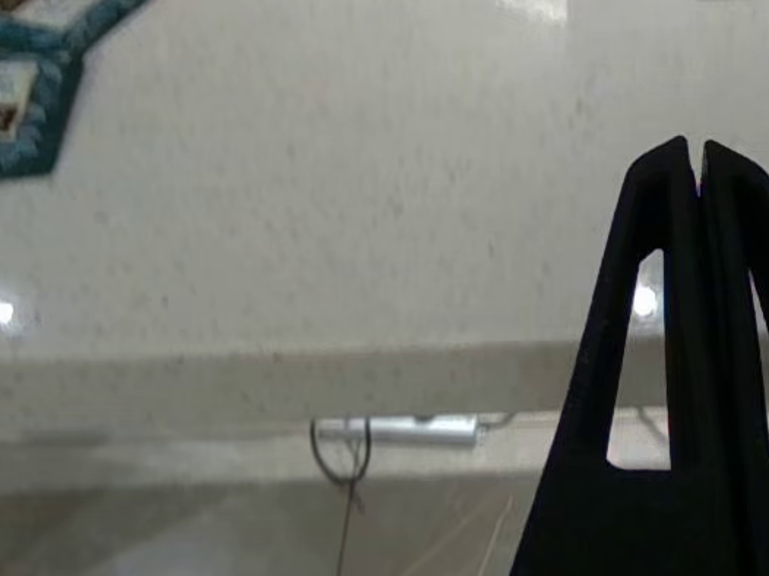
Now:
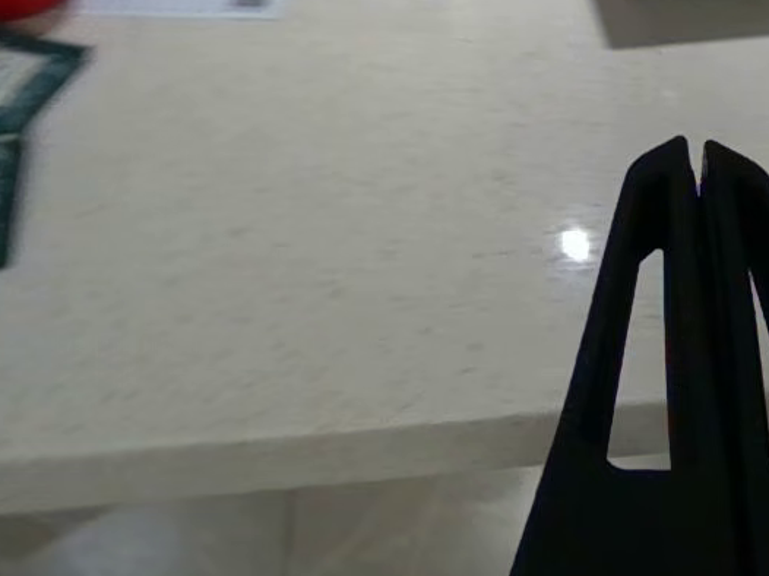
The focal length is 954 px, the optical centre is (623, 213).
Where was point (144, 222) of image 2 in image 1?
[196, 138]
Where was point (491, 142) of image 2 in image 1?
[571, 75]
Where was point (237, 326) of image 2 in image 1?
[285, 239]
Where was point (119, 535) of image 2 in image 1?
[169, 557]
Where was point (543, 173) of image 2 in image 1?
[626, 105]
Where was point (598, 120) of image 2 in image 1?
[687, 59]
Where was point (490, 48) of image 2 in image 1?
out of view
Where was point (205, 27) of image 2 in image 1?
out of view
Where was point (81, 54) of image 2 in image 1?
out of view
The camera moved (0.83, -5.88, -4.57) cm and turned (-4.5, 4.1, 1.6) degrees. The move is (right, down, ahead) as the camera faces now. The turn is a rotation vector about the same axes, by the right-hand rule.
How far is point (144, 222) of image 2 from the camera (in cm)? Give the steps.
Match in image 1: (196, 138)
Lens distortion: small
With the camera's turn undone = (196, 138) rotated by (4.5, -4.1, -1.6) degrees = (104, 71)
Shift in y = 71 - 222 = -151 px
Pixels from centre = 71 - 213 = -142 px
Depth = (focal length * move down - pixels from centre * move ahead) / shift = (954 * (-5.88) - (-142) * (-4.57)) / (-151) = (-5609.52 - 648.94) / (-151) = -6258.46 / (-151) = 41.4 cm
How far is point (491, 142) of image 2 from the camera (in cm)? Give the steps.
Match in image 1: (571, 75)
Lens distortion: small
With the camera's turn undone = (571, 75) rotated by (4.5, -4.1, -1.6) degrees = (496, -1)
Shift in y = -1 - 142 = -143 px
Pixels from centre = -1 - 213 = -214 px
Depth = (focal length * move down - pixels from centre * move ahead) / shift = (954 * (-5.88) - (-214) * (-4.57)) / (-143) = (-5609.52 - 977.98) / (-143) = -6587.5 / (-143) = 46.1 cm
